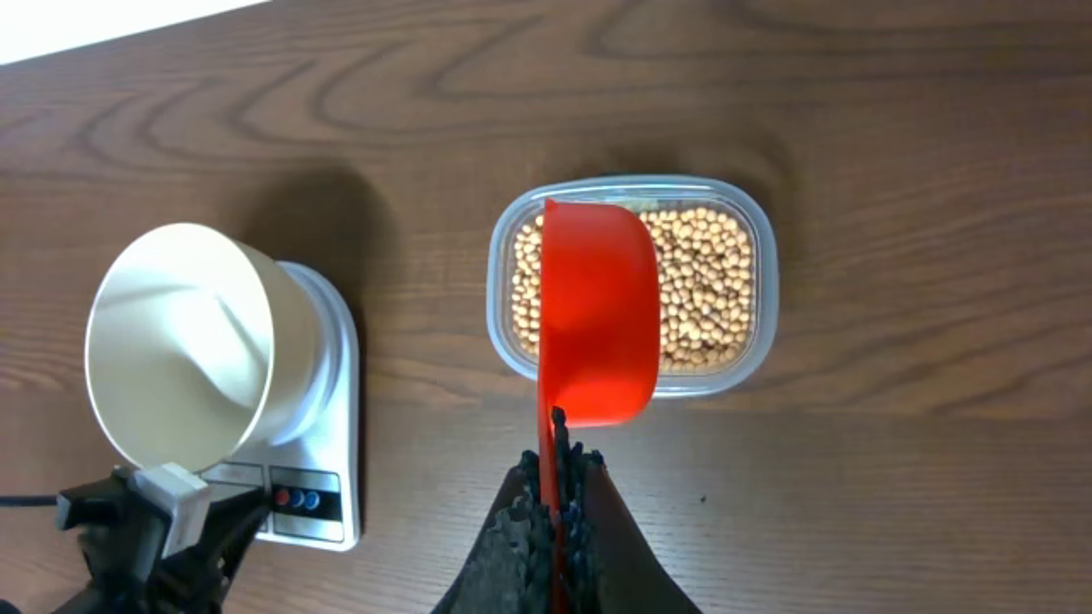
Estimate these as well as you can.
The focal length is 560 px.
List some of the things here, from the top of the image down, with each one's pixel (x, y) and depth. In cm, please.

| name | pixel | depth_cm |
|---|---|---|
| clear plastic container | [635, 193] | 31.4 |
| white kitchen scale | [309, 469] | 42.5 |

